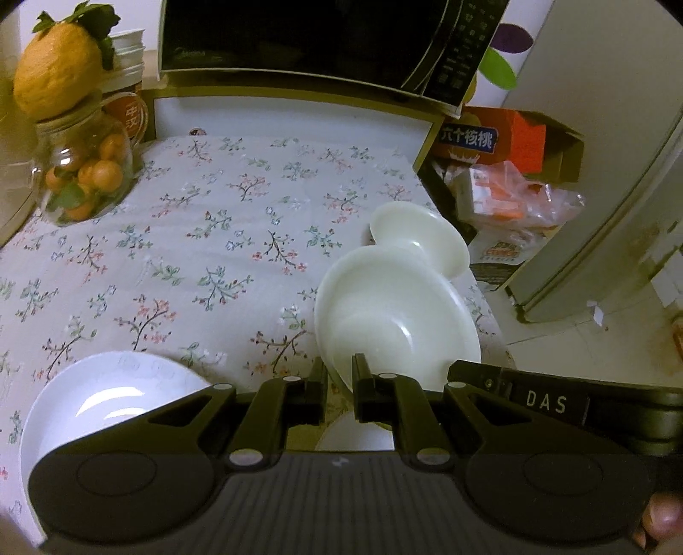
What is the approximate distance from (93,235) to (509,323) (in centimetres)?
92.4

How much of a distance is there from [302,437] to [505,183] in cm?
50.1

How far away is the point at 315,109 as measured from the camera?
435 millimetres

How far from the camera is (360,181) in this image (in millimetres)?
429

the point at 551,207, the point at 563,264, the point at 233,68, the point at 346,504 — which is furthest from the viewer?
the point at 563,264

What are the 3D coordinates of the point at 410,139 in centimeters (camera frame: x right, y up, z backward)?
(12.9, 27.0, -51.9)

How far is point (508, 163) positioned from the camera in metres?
0.451

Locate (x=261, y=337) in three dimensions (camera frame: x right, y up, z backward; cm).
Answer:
(-6.4, -4.0, -25.6)

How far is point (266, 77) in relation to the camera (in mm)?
395

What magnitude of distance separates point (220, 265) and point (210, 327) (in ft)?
0.216

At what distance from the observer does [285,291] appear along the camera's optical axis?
11.24 inches

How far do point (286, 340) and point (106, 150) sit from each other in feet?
0.955

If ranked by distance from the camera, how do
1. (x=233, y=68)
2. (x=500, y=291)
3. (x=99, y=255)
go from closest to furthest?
1. (x=99, y=255)
2. (x=233, y=68)
3. (x=500, y=291)

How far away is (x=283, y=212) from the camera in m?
0.347

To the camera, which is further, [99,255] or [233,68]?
[233,68]

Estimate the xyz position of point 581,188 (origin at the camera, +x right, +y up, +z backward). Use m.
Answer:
(0.549, 0.226, -0.533)

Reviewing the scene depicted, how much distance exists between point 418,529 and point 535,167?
25.59 inches

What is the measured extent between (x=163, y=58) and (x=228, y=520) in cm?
43.5

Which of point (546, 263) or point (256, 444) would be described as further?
point (546, 263)

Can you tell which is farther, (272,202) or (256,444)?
(272,202)

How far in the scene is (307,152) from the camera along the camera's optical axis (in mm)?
438

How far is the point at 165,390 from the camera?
178mm

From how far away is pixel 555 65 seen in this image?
52.4 cm
